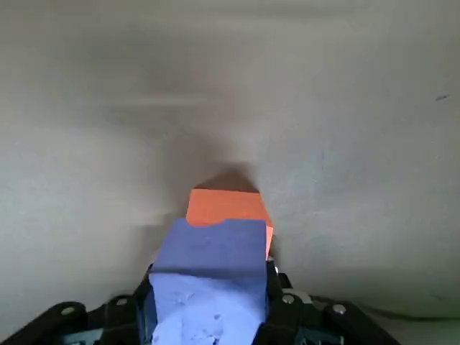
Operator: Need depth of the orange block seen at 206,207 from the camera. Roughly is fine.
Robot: 8 in
